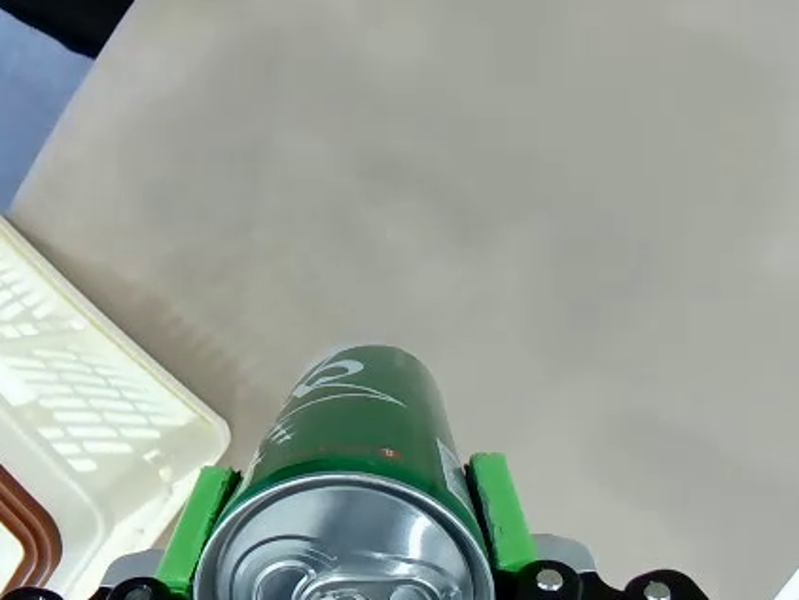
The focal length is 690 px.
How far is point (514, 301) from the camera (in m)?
0.401
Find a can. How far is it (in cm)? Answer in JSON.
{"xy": [345, 587], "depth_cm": 10.8}
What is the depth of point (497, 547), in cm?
11.7
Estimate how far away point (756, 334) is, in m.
0.374
